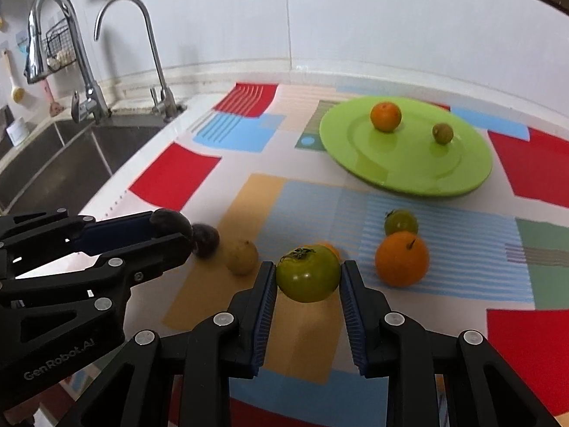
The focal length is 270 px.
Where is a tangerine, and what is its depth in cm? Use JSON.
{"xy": [386, 116], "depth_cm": 31.5}
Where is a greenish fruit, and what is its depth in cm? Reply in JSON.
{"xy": [442, 132], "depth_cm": 30.2}
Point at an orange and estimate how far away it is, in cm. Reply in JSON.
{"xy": [401, 258], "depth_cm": 17.0}
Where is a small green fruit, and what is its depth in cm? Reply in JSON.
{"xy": [400, 222], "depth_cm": 20.6}
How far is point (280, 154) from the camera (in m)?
0.314
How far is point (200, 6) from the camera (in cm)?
37.5
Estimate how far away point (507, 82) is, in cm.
32.4
